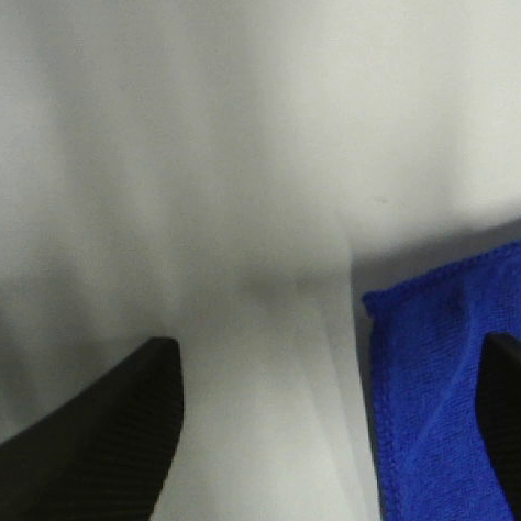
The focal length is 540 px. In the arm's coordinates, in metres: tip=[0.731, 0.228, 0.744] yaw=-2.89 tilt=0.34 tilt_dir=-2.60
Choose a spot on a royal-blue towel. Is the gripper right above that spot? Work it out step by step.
Royal-blue towel: at (433, 320)
Going straight down, the gripper lands at: (305, 343)
Offset right in the picture ≈ 0.033 m
Offset up in the picture ≈ 0.004 m
Picture right, in the arm's axes = (cos(yaw), sin(yaw)) = (cos(-2.89), sin(-2.89)) = (-0.969, -0.249)
Picture up, in the arm's axes = (-sin(yaw), cos(yaw)) = (0.249, -0.969)
Move = offset right × picture right + offset up × picture up = 0.033 × (-0.969, -0.249) + 0.004 × (0.249, -0.969) = (-0.031, -0.012) m
New position = tip + move = (0.731, 0.228) + (-0.031, -0.012) = (0.700, 0.216) m
Length of the move = √((-0.031)² + (-0.012)²) = 0.033 m
Lined up (within 0.02 m)? 0.033 ≥ 0.02, so no
